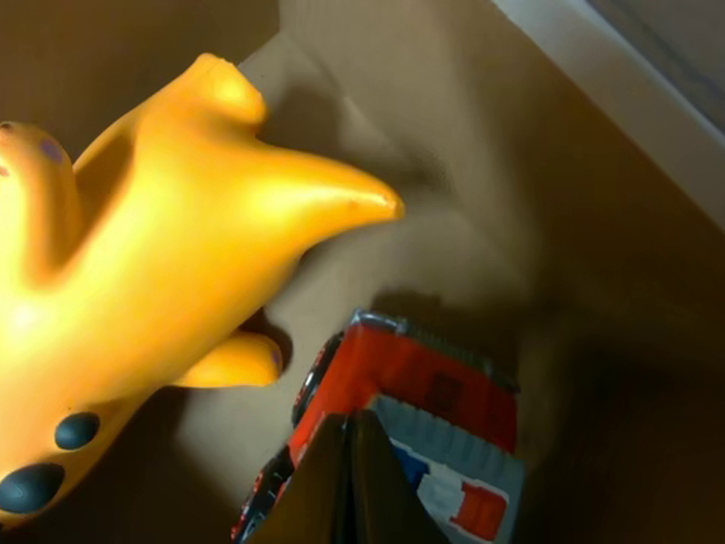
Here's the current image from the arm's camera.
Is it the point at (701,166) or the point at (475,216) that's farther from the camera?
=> point at (475,216)
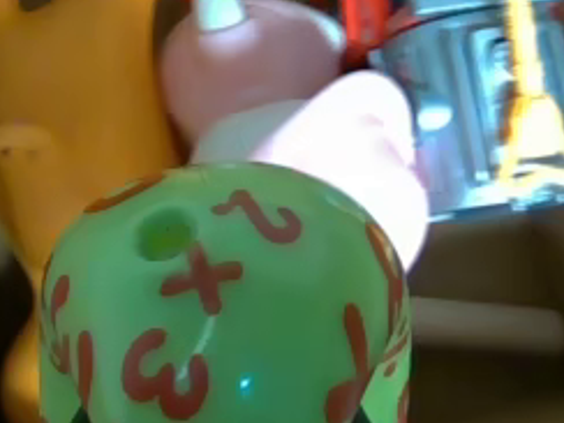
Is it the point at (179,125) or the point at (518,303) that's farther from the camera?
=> point at (518,303)
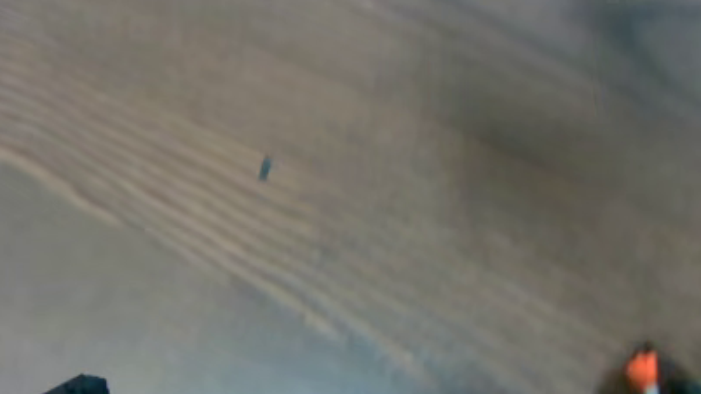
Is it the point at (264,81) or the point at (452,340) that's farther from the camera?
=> point at (264,81)
